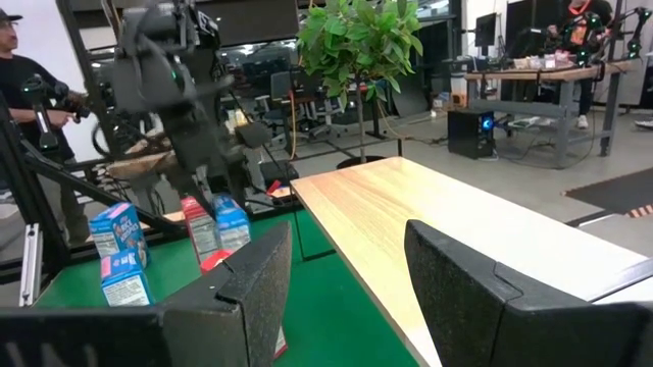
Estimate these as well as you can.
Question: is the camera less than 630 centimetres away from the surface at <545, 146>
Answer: Yes

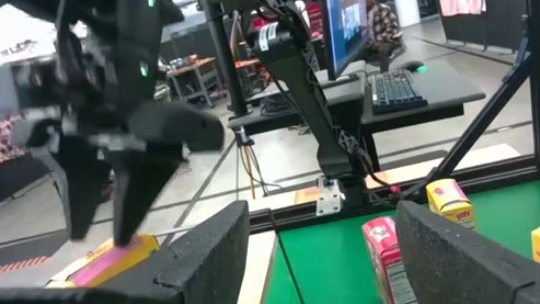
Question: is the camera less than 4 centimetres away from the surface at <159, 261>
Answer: No

